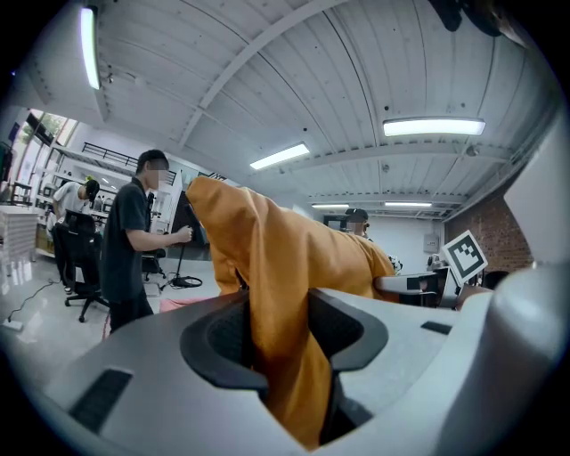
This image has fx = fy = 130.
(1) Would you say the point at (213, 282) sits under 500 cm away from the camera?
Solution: Yes.
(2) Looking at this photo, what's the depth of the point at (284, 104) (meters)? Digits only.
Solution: 1.370
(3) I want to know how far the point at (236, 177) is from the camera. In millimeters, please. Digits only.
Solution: 3504
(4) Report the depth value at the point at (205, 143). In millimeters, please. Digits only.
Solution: 2322
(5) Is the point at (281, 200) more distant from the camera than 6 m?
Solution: No.
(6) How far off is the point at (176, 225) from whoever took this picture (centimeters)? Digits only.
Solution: 447.8
